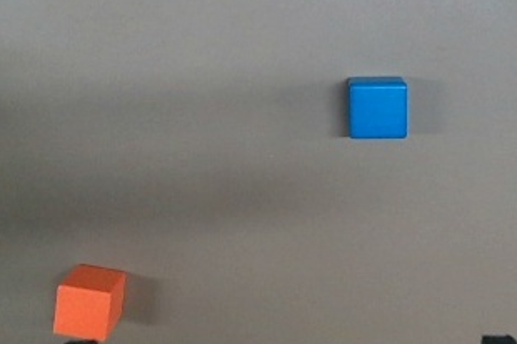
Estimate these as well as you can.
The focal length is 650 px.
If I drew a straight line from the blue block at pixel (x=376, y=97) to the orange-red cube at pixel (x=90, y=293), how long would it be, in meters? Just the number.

0.32

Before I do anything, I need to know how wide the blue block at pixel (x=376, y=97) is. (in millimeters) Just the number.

50

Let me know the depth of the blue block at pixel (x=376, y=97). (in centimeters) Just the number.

56

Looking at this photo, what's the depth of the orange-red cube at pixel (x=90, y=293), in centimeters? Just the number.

59

